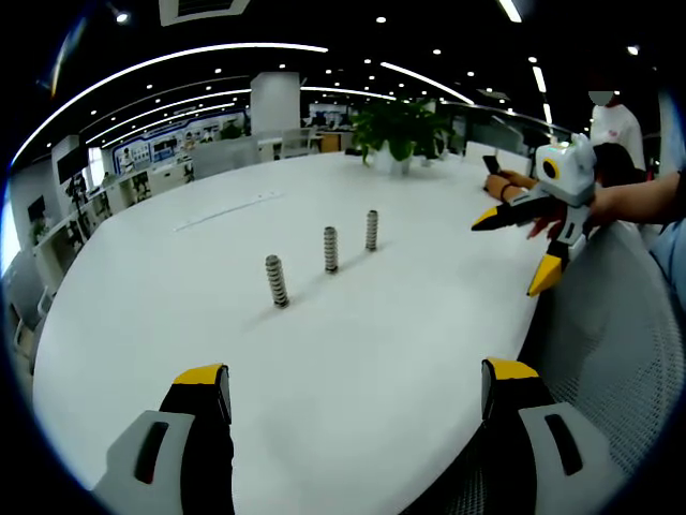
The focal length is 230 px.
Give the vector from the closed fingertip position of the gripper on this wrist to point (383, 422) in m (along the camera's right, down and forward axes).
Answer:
(0.019, 0.060, 0.019)

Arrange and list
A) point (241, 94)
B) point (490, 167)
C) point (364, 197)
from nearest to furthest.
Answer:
point (364, 197), point (490, 167), point (241, 94)

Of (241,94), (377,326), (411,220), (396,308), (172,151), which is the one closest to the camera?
(377,326)

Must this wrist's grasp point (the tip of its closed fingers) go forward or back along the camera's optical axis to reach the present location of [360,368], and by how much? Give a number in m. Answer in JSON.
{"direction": "forward", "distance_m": 0.060}

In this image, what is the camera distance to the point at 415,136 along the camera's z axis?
2.123ft

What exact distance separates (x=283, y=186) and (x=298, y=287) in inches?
17.94

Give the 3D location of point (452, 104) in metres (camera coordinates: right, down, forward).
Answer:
(2.915, -4.536, 5.026)

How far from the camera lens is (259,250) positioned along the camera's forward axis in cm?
32.6

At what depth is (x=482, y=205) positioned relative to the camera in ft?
1.800

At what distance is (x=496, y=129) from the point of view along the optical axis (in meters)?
4.788

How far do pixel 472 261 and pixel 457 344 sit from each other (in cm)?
16.7

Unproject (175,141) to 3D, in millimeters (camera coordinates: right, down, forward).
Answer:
(-5014, -3346, 4247)

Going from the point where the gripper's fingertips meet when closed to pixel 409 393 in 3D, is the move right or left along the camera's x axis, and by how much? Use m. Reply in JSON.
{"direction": "right", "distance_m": 0.042}

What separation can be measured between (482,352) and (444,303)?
7.6 cm

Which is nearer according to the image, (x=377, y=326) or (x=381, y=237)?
(x=377, y=326)

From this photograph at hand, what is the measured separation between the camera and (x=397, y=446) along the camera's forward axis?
117 millimetres

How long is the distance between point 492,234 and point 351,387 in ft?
1.310

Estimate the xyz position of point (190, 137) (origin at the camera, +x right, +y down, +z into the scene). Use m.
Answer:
(-4.578, -3.427, 4.459)

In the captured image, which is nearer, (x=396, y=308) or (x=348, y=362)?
(x=348, y=362)

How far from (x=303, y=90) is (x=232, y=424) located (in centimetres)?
715.3

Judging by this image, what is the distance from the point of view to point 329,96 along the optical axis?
530.1 cm

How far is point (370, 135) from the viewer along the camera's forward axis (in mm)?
709

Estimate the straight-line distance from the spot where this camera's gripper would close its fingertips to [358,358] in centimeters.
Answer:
7.3

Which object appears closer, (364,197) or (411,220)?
(411,220)

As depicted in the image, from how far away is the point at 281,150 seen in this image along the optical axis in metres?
2.871

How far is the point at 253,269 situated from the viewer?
0.285 m

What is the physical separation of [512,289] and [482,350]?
0.425 feet
